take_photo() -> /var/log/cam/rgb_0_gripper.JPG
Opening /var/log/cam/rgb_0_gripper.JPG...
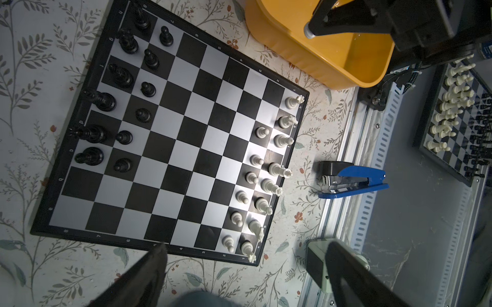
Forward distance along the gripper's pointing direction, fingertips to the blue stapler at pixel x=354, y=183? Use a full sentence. The along-axis distance from the fingertips to the blue stapler at pixel x=354, y=183 works out to 205 mm.
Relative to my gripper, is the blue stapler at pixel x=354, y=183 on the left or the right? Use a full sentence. To reach the blue stapler at pixel x=354, y=183, the hand has to go right.
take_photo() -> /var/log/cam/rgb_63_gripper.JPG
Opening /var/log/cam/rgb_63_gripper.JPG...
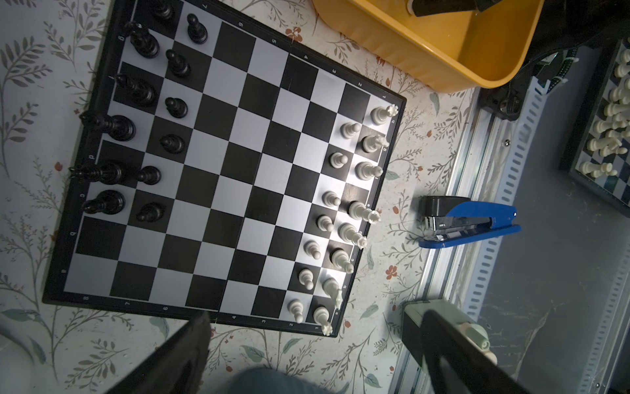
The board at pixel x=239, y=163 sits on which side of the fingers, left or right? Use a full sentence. Relative to the gripper, the board at pixel x=239, y=163 is on the left.
